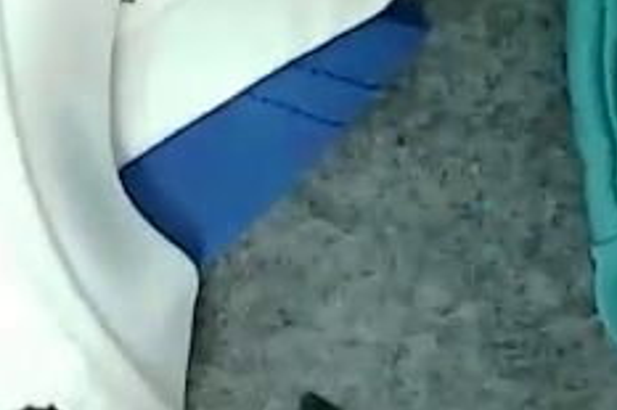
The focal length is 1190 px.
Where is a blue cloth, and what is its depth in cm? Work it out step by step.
Location: (223, 170)
Opposite edges: (155, 221), (408, 63)
Span in the image = sqrt((408 - 155)^2 + (221 - 63)^2) = 298 px
Actual span: about 4.5 cm
Depth = focal length * actual span / span in the image = 1190 * 4.5 / 298 = 18.0 cm
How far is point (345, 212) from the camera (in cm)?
19.6
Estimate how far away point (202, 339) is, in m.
0.205
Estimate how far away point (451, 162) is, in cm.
19.4
